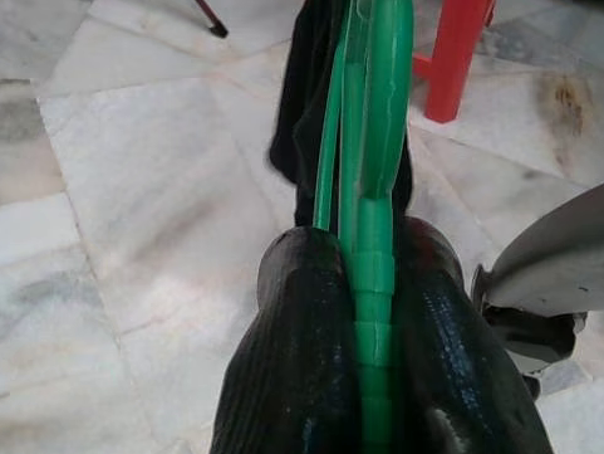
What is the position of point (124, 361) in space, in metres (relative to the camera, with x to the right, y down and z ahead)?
(-0.273, 0.207, 0.793)

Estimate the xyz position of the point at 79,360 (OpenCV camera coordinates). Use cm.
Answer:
(-34.4, 20.6, 79.6)

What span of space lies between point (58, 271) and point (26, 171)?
0.216 metres

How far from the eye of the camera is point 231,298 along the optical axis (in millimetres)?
829

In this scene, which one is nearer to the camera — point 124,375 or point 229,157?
point 124,375

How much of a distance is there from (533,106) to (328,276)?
107.4 cm

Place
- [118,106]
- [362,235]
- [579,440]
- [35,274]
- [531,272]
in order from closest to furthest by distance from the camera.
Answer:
[362,235] → [531,272] → [579,440] → [35,274] → [118,106]

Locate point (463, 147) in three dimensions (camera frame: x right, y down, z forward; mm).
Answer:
(313, -153, 968)

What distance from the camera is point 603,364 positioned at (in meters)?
0.793

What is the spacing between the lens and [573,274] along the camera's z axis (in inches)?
13.69

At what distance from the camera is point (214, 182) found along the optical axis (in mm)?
918

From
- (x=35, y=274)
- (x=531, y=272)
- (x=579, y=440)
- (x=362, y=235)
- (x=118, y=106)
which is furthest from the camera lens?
(x=118, y=106)

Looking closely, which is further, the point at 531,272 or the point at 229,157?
the point at 229,157

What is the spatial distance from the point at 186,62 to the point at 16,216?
0.435 meters

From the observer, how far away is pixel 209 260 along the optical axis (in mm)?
857

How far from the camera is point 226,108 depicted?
98.3cm

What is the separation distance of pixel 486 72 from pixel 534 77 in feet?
0.324

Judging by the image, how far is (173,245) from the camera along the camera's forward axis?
87.0 centimetres

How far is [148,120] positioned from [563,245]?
0.818 m

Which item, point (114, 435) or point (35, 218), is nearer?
point (114, 435)

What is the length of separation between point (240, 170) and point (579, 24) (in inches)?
32.38

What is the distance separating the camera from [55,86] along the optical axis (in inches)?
40.07

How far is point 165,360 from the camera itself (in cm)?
79.2
